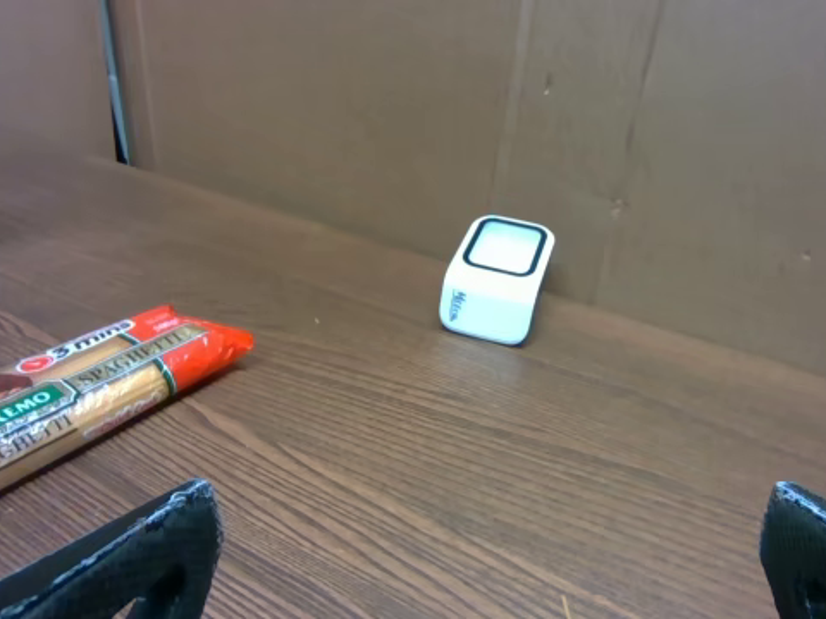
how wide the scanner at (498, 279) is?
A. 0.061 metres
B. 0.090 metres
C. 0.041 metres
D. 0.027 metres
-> B.
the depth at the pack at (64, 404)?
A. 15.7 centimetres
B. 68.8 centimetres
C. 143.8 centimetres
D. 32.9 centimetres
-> D.
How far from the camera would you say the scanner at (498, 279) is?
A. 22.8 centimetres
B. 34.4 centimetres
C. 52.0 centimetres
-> C.
